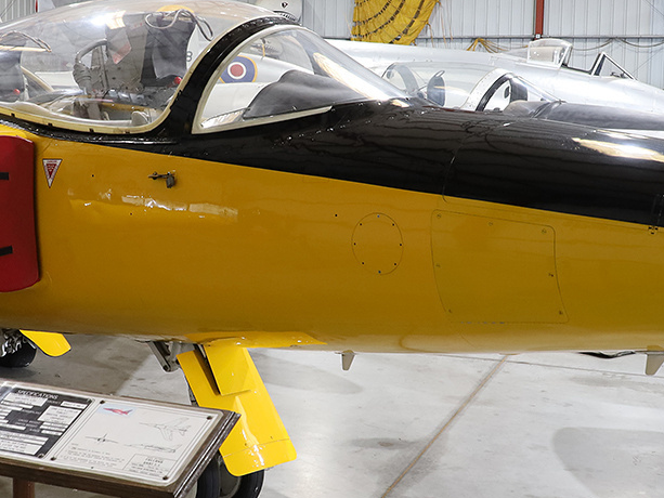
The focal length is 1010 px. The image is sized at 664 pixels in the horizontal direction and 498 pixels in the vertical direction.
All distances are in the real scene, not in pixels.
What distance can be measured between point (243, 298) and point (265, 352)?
13.1ft

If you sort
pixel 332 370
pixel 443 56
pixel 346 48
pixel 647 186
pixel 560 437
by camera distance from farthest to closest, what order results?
pixel 346 48, pixel 443 56, pixel 332 370, pixel 560 437, pixel 647 186

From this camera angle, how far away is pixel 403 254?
123 inches

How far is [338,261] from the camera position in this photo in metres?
3.23

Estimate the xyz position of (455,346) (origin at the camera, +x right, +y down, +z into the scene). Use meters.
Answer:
(0.39, 0.31, 3.25)

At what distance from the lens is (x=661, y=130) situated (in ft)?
24.8

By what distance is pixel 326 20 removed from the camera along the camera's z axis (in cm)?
2763

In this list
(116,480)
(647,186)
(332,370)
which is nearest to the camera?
(116,480)

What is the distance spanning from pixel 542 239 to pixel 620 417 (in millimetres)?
3287

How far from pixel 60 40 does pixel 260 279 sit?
4.60ft

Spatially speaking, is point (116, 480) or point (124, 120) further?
point (124, 120)

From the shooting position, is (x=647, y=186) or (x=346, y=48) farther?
(x=346, y=48)

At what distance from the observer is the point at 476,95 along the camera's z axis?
25.1 feet

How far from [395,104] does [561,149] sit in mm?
693

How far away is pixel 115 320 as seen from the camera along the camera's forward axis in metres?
3.85

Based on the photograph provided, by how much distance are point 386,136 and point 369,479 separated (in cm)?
210

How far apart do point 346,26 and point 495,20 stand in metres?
4.01

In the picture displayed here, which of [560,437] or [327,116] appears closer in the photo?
[327,116]

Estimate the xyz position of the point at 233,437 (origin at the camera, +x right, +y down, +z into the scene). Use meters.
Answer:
(-0.37, 0.70, 3.78)

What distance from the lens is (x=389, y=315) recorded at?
10.6 feet

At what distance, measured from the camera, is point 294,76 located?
355cm

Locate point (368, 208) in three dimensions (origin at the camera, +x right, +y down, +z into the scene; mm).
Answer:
(110, -128, 3168)

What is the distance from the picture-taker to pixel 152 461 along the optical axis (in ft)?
7.54
